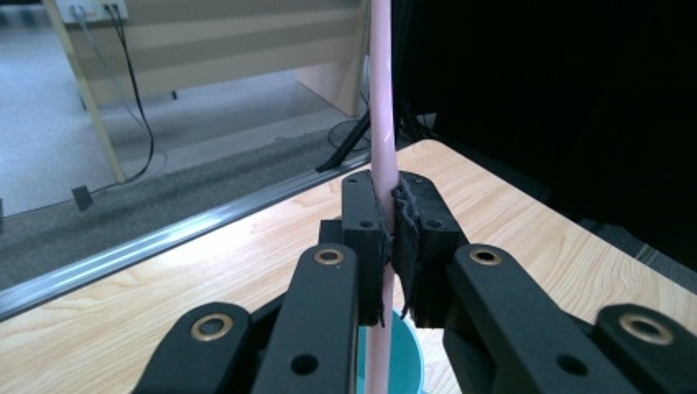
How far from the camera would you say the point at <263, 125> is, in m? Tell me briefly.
From the lens, the point at <263, 125> is about 1.765 metres away.
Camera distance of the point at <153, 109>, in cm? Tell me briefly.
The estimated depth of the point at <153, 109> from the camera is 176.8 centimetres.
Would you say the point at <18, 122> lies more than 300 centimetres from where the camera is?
no
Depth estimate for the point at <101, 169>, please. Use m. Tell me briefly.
The estimated depth of the point at <101, 169> from the camera is 1.384 metres.
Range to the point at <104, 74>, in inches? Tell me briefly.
The point at <104, 74> sits 44.5 inches from the camera.
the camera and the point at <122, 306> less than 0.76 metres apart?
yes
